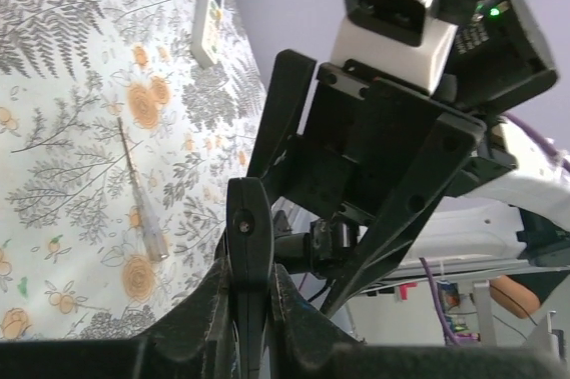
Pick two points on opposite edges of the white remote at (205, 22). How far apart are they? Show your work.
Physical size ≈ 3.4 cm
Edge pixels: (194, 22), (219, 24)
Size in the image = √((219 - 194)² + (24 - 22)²) = 25 px
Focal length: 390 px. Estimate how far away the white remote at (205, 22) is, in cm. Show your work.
Depth = focal length × physical size / size in the image = 390 × 3.4 / 25 = 53.0 cm
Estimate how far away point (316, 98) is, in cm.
22.9
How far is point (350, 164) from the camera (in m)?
0.23
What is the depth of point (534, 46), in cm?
21.2
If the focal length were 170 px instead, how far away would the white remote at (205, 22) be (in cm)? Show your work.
Depth = focal length × physical size / size in the image = 170 × 3.4 / 25 = 23.1 cm
